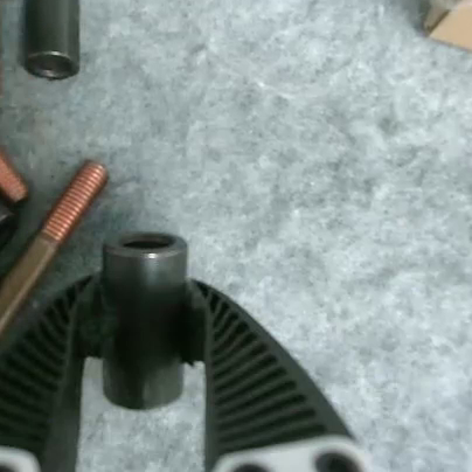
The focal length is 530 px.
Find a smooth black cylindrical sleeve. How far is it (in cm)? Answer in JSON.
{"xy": [50, 39], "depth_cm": 16.4}
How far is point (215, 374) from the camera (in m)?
0.10
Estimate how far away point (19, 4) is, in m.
0.18
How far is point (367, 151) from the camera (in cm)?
16.9
